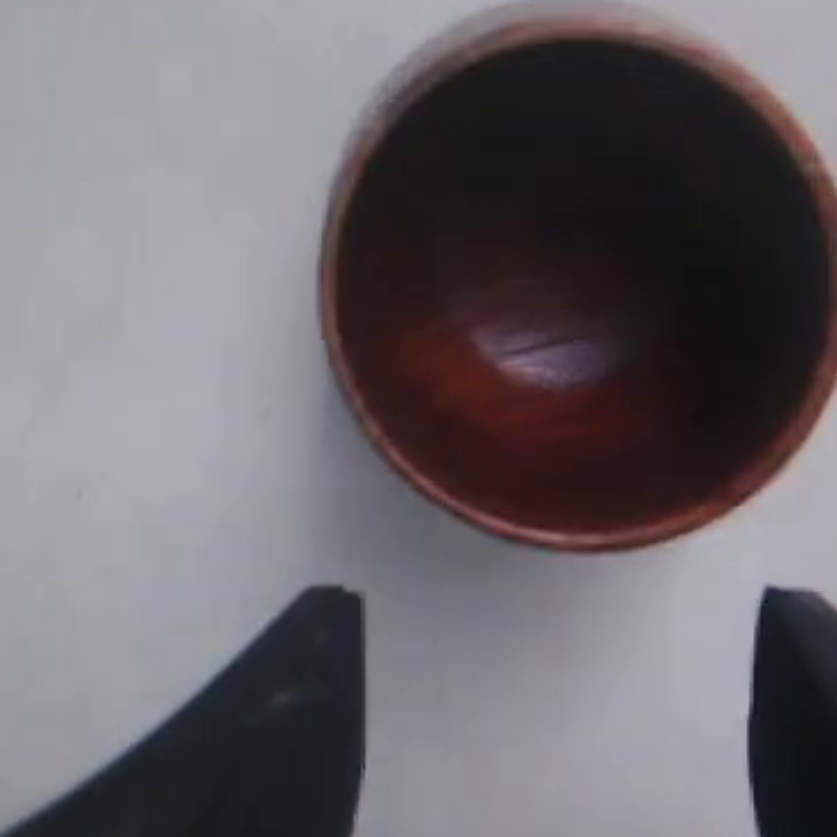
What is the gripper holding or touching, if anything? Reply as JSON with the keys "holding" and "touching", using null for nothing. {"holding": null, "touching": null}
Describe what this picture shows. An empty, round, reddish-brown bowl sits on a pale surface, with the two dark fingers of a gripper at the bottom of the view.
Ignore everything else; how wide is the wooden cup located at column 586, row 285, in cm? I'd say 6.6 centimetres.
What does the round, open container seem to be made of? Dark reddish-brown wood
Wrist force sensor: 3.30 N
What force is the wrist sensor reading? The wrist force sensor reads 3.30 N.
